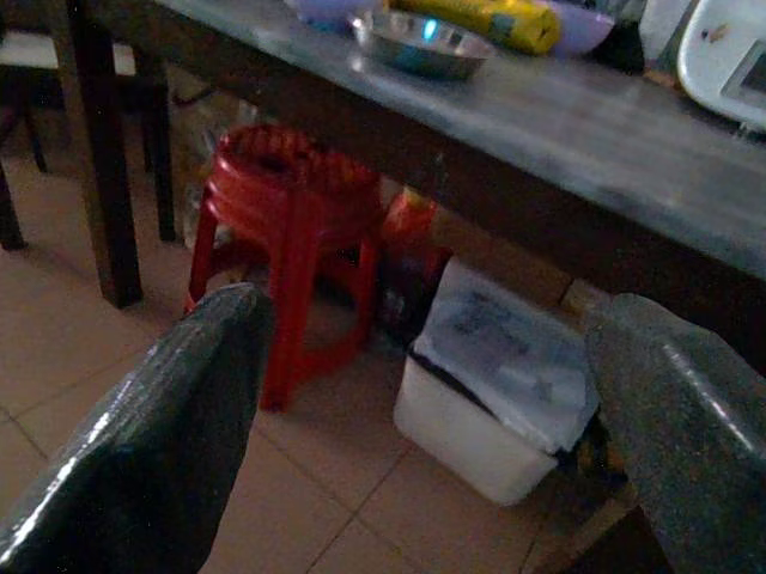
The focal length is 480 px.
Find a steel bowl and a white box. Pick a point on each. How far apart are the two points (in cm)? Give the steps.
Steel bowl: pixel (421, 53), depth ≈ 44.5 cm
White box: pixel (487, 455), depth ≈ 86.2 cm
Gap across the image ≈ 54.1 cm
Depth gap = 86.2 - 44.5 = 41.7 cm
Distance = sqrt(gap across the image^2 + depth gap^2) = sqrt(54.1^2 + 41.7^2) = 68.3 cm
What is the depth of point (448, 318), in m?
0.902
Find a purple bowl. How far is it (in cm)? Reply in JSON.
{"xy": [576, 29], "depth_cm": 74.6}
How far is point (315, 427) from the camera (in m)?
0.962
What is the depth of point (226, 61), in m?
0.559
